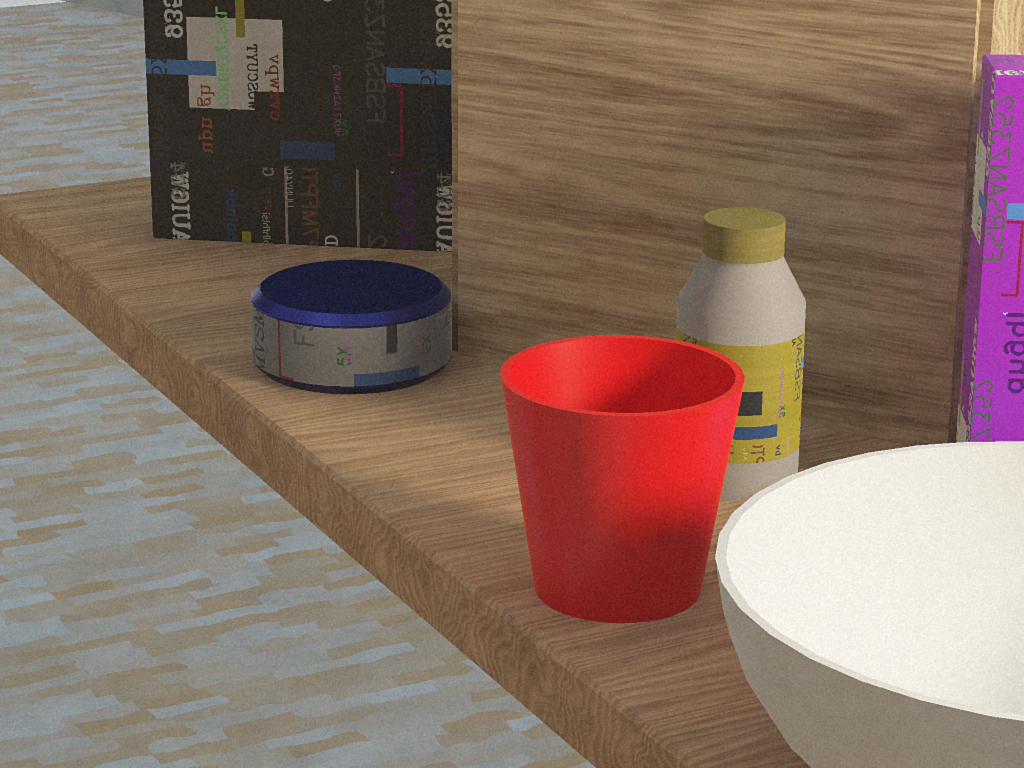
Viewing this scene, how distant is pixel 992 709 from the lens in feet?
2.552

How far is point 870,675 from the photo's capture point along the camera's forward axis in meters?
0.774

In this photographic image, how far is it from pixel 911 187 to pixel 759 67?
0.076m

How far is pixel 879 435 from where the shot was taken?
1.013 metres

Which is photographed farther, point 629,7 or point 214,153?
point 214,153

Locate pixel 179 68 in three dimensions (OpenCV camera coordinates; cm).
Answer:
(-16.1, -15.3, 124.1)

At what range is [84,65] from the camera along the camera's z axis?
16.151 ft

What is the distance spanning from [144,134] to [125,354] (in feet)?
10.805

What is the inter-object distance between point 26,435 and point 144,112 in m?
1.628

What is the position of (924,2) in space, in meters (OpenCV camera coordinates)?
(0.153, -0.142, 0.951)

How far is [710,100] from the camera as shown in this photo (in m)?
1.009

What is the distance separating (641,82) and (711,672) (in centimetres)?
29.7

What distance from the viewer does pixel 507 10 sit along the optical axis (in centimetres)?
104.5

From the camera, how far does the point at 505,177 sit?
1069mm

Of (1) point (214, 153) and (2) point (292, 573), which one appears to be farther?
(2) point (292, 573)

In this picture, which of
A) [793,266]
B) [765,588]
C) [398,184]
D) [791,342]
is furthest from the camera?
[398,184]

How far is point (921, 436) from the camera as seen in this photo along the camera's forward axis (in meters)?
1.003

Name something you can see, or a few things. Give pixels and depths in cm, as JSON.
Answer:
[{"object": "bottle", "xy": [756, 333], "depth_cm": 93.0}]
